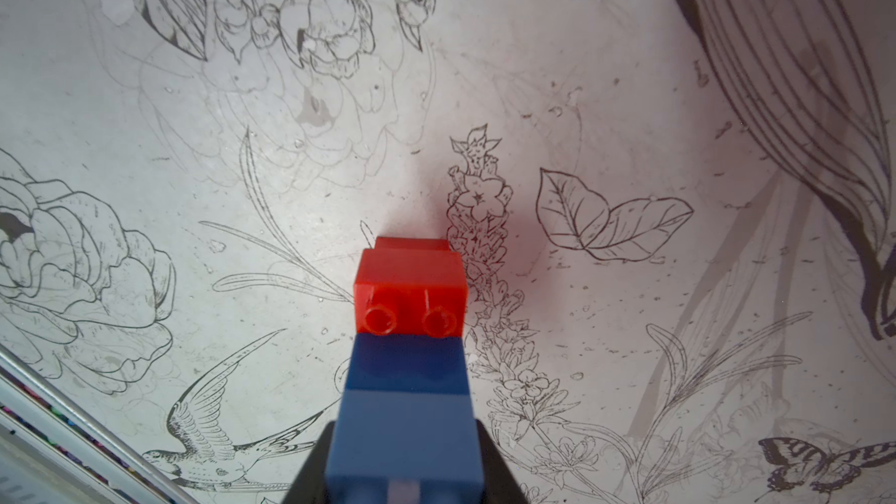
Centering the claw on the top blue brick located at (396, 363) means moving it 0 cm left and 2 cm up.
